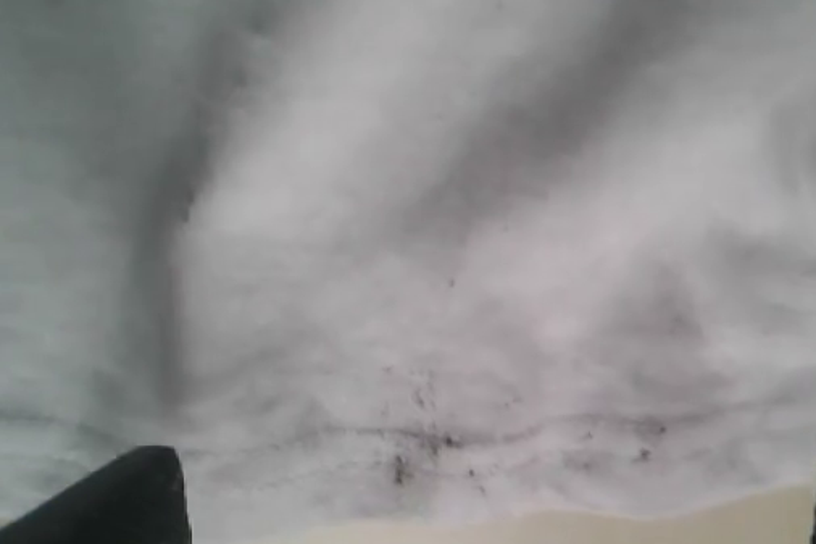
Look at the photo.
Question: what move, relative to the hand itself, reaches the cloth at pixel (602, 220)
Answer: right by 1.7 centimeters, up by 3.5 centimeters, forward by 3.4 centimeters

